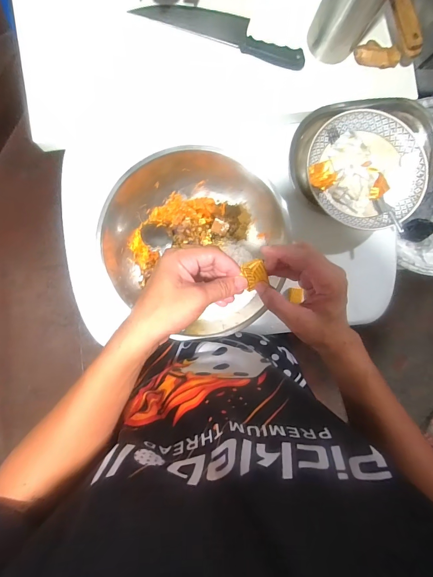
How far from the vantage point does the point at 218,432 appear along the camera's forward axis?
0.940ft

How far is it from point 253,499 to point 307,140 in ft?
1.905

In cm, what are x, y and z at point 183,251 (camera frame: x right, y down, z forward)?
(-3.3, -3.7, 31.5)

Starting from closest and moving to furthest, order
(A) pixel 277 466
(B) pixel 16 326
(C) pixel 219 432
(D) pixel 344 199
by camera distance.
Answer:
1. (A) pixel 277 466
2. (C) pixel 219 432
3. (D) pixel 344 199
4. (B) pixel 16 326

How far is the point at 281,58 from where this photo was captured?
1.821 ft

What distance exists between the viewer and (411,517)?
0.209m

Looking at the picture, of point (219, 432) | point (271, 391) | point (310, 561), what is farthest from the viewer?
point (271, 391)

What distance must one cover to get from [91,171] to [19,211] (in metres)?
0.758

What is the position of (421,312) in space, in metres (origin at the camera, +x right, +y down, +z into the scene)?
(0.917, 0.106, 1.431)

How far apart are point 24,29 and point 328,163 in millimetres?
573

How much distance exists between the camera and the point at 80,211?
0.606 metres

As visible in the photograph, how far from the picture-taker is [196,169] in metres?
0.556

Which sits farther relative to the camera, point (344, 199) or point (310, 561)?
point (344, 199)

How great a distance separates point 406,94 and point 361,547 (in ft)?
2.338

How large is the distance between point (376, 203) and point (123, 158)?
503 millimetres

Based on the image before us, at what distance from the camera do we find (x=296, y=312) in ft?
1.051

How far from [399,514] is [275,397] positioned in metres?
0.147

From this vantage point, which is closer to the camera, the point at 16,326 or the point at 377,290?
the point at 377,290

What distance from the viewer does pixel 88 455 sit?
1.025ft

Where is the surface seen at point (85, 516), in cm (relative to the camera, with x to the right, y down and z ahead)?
(-9.2, 16.0, 22.3)

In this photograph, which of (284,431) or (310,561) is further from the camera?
(284,431)

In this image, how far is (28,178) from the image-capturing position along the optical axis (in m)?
1.167

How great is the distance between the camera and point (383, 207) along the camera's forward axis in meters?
0.598
